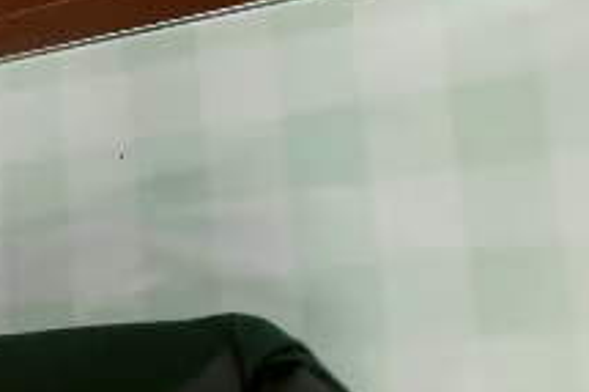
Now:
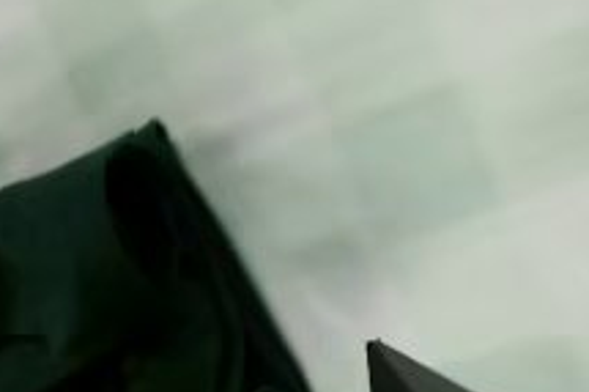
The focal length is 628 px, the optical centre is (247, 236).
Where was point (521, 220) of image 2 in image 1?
out of view
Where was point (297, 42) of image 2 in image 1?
[472, 350]
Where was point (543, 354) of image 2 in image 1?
out of view
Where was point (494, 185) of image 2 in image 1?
out of view
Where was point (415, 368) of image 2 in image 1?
on the gripper
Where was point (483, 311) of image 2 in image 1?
out of view
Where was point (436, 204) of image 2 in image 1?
out of view
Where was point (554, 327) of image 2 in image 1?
out of view
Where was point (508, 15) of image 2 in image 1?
out of view
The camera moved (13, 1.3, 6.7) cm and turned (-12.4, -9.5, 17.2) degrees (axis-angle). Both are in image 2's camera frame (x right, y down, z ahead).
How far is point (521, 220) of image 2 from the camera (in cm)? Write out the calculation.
Same point in image 1: out of view, so can't triangulate
Depth ≈ 17.3 cm
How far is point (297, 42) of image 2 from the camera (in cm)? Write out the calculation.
Same point in image 1: (472, 350)
Lens distortion: small
Corrected for the turn = (472, 350) rotated by (12.4, 9.5, -17.2) degrees = (601, 125)
Disparity in x = 601 - 297 = 304 px
Pixels from centre = 601 - 247 = 354 px
Depth = (focal length * move right - pixels from centre * move ahead) / disparity = (628 * 13 - 354 * 6.7) / 304 = (8164 - 2371.8) / 304 = 5792.2 / 304 = 19.1 cm
